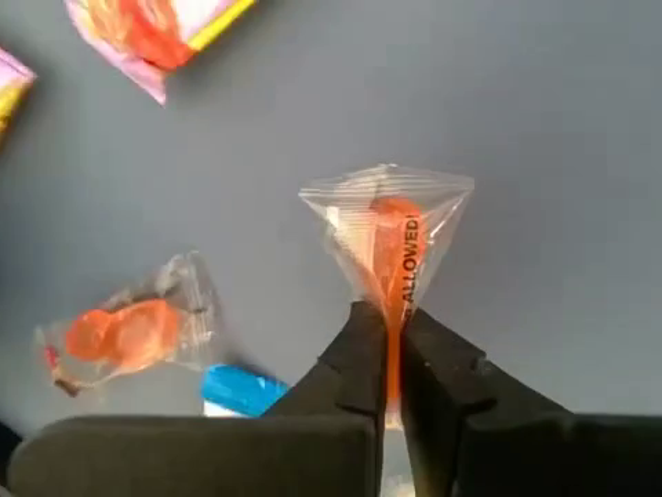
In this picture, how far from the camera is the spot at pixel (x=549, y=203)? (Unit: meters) 0.107 metres
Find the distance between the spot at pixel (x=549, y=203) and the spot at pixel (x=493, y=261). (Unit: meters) 0.020 metres
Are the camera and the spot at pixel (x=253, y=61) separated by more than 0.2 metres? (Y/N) N
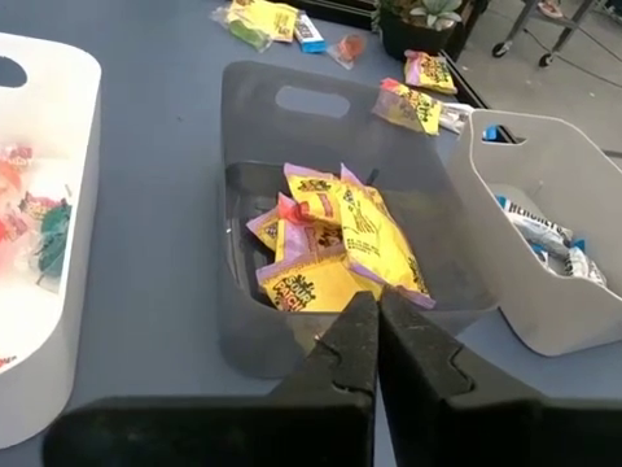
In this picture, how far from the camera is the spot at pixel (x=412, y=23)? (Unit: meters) 0.503 metres
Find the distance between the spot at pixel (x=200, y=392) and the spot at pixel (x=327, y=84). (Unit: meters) 0.216 metres
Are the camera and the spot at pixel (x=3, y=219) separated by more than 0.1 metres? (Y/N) Y
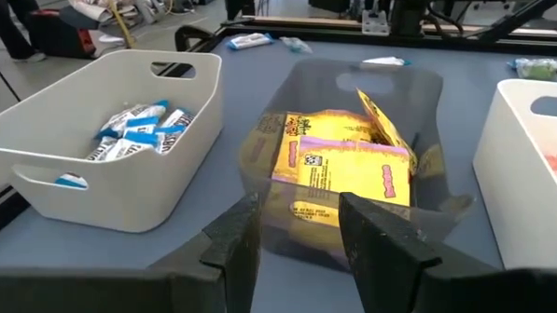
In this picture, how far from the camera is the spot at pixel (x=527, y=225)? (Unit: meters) 0.186 metres
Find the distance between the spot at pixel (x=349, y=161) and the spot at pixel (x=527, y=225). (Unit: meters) 0.115 metres
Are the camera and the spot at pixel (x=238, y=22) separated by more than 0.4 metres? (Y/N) Y
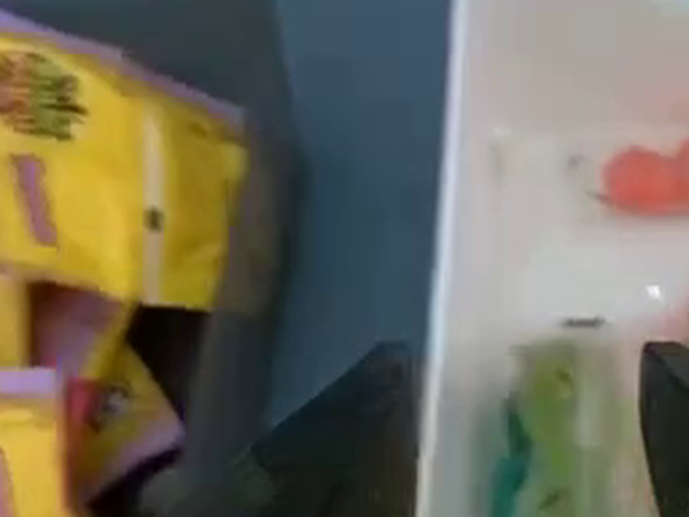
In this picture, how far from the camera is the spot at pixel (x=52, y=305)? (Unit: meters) 0.200 metres
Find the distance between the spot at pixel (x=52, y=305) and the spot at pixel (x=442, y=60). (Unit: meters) 0.133 metres
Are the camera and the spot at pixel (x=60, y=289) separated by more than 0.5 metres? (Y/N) N
